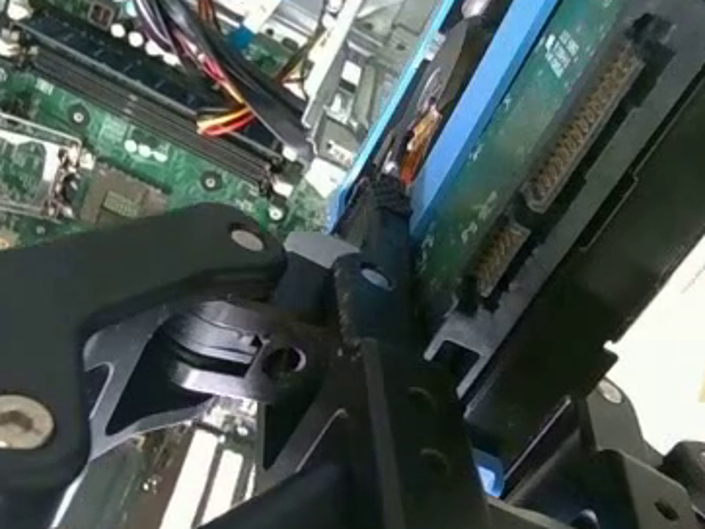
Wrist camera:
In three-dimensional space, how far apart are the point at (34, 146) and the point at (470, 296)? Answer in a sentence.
The Euclidean distance from the point at (34, 146) to the point at (470, 296) measures 36.7 cm.
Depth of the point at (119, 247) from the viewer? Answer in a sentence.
From the viewpoint of this photo, the point at (119, 247) is 9.6 cm away.
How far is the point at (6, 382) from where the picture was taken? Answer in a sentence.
Along the camera's viewing axis, the point at (6, 382) is 7.0 cm out.
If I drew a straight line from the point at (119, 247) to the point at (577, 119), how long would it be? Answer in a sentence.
The straight-line distance between the point at (119, 247) and the point at (577, 119) is 6.1 cm.
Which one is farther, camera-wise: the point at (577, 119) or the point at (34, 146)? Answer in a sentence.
In this photo, of the point at (577, 119) and the point at (34, 146), the more distant one is the point at (34, 146).
